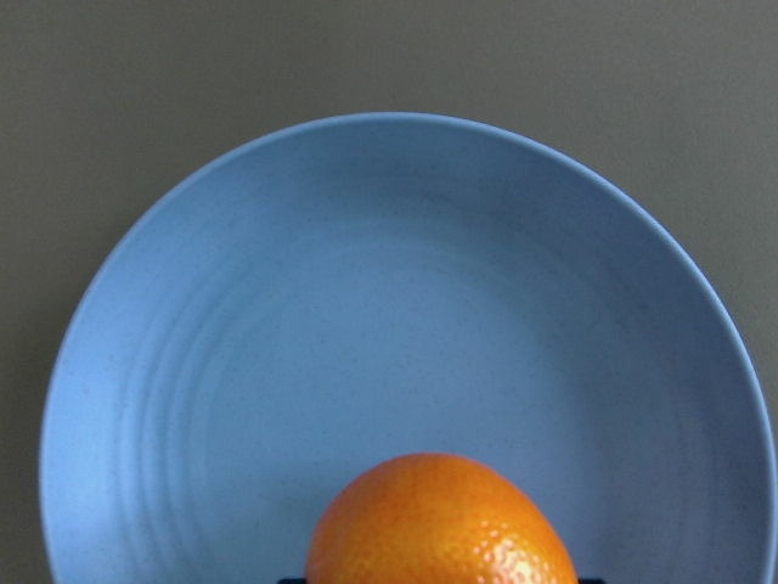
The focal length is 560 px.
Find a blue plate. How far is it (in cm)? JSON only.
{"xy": [368, 288], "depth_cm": 20.0}
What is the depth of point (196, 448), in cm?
20.6
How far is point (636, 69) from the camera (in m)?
0.19
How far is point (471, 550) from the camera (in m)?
0.12
